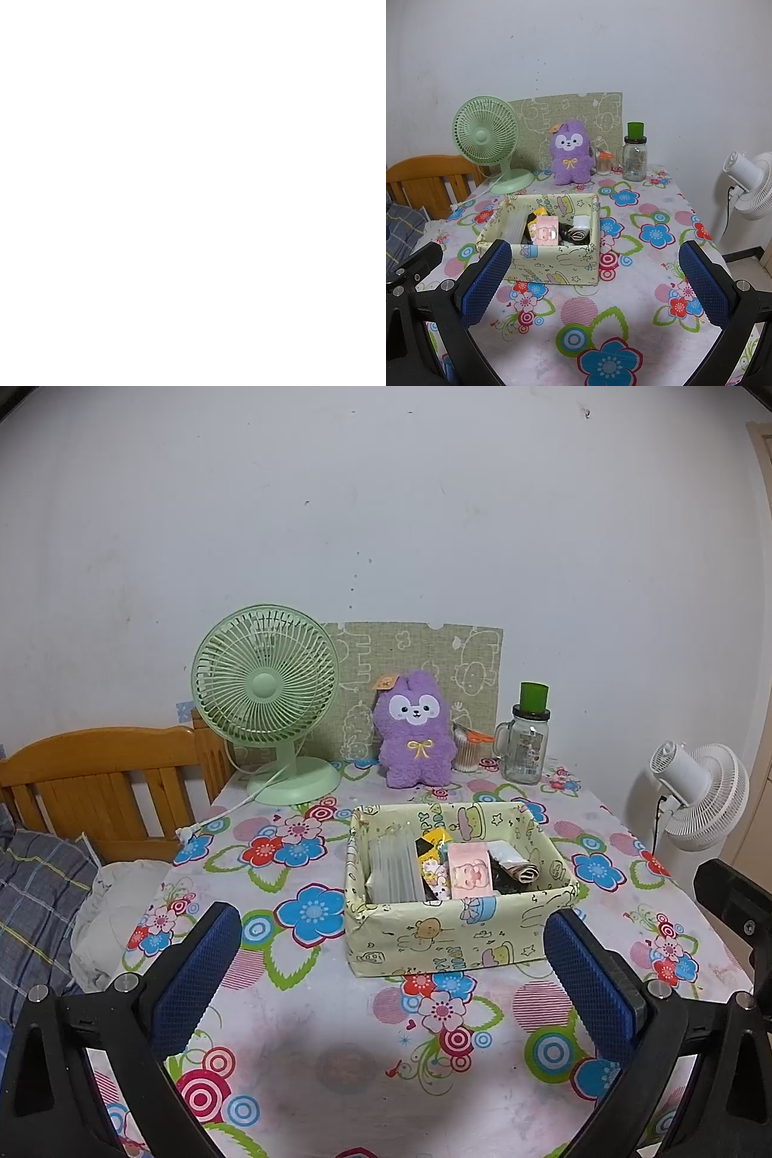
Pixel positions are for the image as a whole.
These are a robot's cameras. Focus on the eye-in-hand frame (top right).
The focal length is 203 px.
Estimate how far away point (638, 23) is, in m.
0.532
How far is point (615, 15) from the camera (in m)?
0.522
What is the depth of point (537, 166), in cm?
77.9
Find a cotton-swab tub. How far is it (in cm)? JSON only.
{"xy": [605, 163], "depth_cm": 68.7}
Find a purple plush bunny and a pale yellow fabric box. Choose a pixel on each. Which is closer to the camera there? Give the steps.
Purple plush bunny: at (571, 155), depth ≈ 63.4 cm
Pale yellow fabric box: at (556, 263), depth ≈ 28.1 cm
Compare the depths: 28.1 < 63.4
Closer to the camera: pale yellow fabric box
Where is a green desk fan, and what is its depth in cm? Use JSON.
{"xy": [486, 143], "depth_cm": 50.4}
